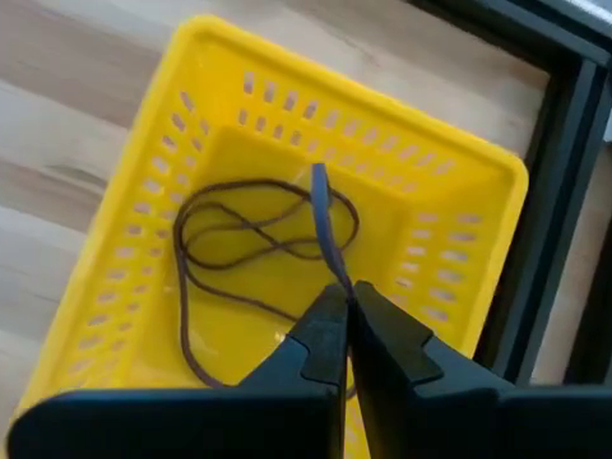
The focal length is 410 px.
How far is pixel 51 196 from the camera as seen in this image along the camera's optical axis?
0.158m

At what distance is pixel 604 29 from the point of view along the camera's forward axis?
181 millimetres

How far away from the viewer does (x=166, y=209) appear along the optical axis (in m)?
0.145

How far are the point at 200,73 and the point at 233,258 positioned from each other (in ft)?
0.239

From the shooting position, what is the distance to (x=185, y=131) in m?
0.135

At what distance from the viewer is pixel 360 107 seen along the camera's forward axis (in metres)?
0.125

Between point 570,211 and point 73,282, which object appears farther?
point 570,211

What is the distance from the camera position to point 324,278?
174 millimetres

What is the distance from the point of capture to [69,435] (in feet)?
0.116

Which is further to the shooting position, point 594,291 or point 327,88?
point 594,291

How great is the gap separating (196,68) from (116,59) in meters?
0.062

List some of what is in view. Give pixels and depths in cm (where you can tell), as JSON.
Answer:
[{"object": "thin dark rubber band", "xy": [241, 249]}, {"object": "yellow basket", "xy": [139, 267], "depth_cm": 14.0}]

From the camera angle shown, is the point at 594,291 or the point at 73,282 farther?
the point at 594,291

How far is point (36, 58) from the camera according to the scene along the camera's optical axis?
0.515 feet

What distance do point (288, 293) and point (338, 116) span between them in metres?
0.076

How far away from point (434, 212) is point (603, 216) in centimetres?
10.1

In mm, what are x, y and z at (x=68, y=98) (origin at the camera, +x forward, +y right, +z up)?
(159, -91, 50)

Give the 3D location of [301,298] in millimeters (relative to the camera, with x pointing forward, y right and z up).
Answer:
(173, -2, -29)
